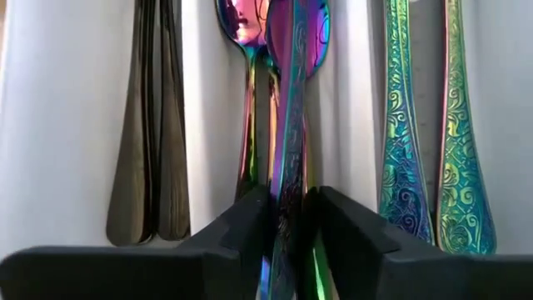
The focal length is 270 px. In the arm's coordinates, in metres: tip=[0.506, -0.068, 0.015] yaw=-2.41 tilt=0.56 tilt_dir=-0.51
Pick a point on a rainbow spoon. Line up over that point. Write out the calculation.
Rainbow spoon: pixel (286, 125)
Going straight down, the gripper lands at: (293, 199)
Gap right in the image ~ 0.000 m
Gap up in the image ~ 0.025 m
Image right, in the arm's axes = (cos(yaw), sin(yaw)) = (cos(-2.41), sin(-2.41)) = (-0.744, -0.668)
Image up, in the arm's axes = (-sin(yaw), cos(yaw)) = (0.668, -0.744)
Move = gap right * image right + gap up * image up = 0.000 * (-0.744, -0.668) + 0.025 * (0.668, -0.744) = (0.017, -0.019) m
Goal = tip + move = (0.506, -0.068) + (0.017, -0.019) = (0.523, -0.087) m
Length of the move = sqrt(0.017**2 + (-0.019)**2) = 0.025 m
Lined up before moving (within 0.02 m)? 0.025 >= 0.02, so no
